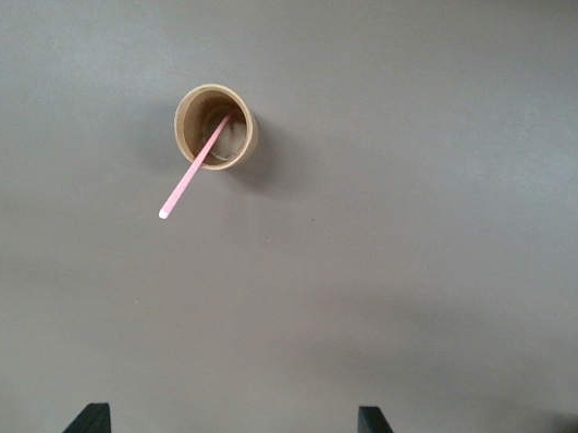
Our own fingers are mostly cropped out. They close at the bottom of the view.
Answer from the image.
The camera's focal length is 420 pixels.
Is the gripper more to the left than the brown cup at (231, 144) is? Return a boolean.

false

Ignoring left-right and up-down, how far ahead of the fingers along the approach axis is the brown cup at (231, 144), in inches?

15.6

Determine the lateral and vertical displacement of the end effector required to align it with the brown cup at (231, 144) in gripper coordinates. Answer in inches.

left by 1.2, up by 6.6

